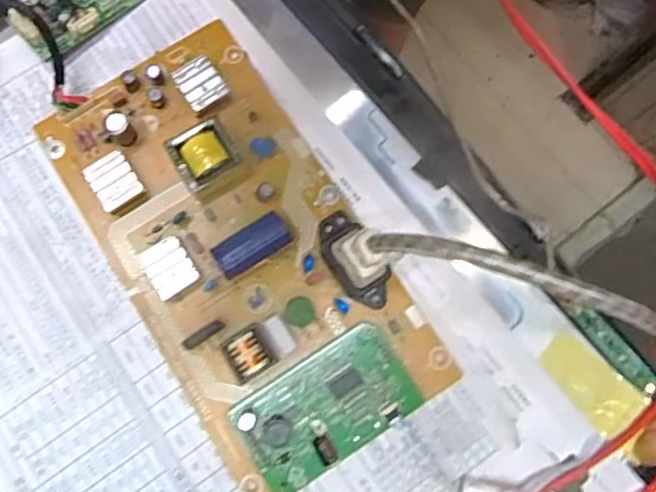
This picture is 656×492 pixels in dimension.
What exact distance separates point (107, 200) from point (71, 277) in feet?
0.140

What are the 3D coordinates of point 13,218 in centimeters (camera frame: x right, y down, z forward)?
(-15.6, -1.3, 28.5)

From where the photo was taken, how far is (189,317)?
286 millimetres

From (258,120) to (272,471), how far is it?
0.165m

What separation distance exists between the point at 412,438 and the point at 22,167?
0.748ft

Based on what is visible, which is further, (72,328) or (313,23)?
(313,23)

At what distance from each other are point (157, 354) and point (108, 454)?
0.159ft

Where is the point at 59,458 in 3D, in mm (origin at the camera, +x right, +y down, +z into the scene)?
(-123, 97, 276)

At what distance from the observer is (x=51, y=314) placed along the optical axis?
0.926 feet

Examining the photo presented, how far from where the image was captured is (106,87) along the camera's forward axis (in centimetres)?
29.5

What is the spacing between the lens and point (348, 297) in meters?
0.291

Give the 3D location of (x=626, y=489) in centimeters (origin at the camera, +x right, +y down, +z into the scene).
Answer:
(12.9, 10.5, 29.2)

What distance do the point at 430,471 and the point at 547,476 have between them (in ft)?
0.172

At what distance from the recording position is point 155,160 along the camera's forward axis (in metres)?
0.296

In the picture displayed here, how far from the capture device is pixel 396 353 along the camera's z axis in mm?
290

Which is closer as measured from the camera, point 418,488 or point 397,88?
point 418,488

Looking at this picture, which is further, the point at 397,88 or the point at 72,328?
the point at 397,88

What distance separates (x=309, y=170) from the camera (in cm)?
30.0

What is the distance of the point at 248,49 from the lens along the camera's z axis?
30.7 cm

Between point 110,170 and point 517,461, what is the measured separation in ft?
0.749

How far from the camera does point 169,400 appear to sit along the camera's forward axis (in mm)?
284
